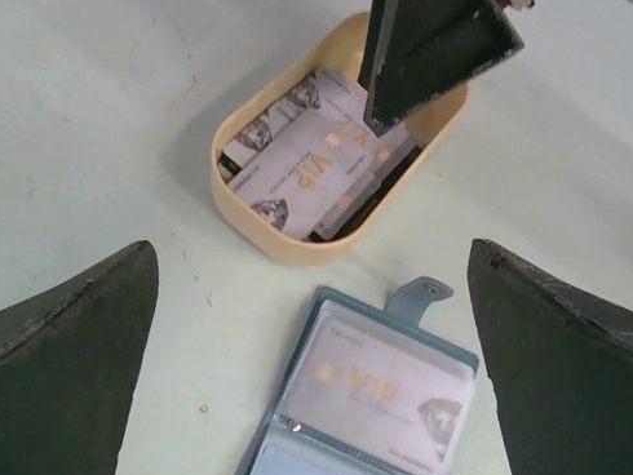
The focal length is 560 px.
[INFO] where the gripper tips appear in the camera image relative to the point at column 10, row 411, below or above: Above.
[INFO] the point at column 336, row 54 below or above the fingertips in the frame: Above.
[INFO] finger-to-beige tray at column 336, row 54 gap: 259 millimetres.
